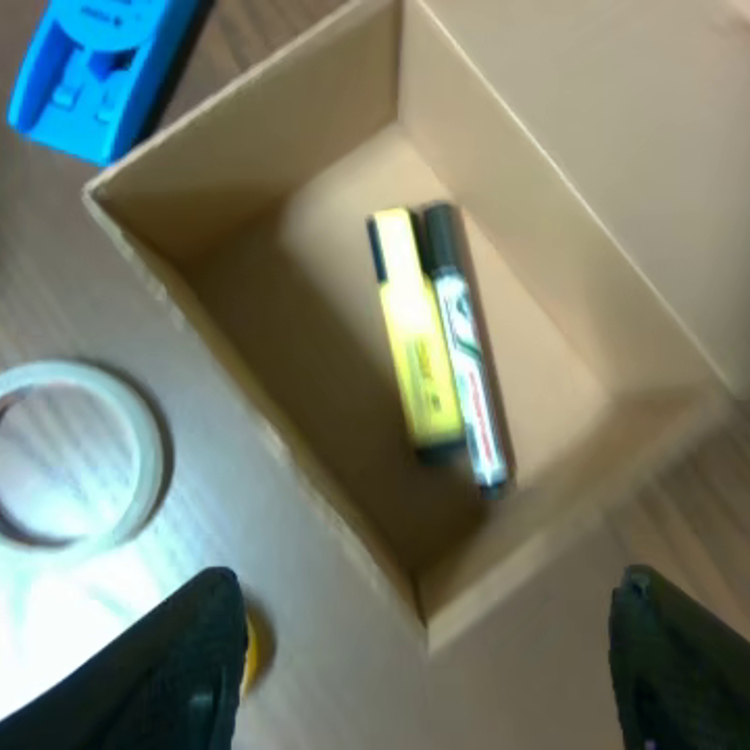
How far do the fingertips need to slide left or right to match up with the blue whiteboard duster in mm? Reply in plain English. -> I'd say 150mm left.
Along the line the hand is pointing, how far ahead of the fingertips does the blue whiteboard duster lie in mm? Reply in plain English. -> 272mm.
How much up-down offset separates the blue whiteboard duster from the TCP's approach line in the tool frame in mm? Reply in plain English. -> Around 80mm up, I think.
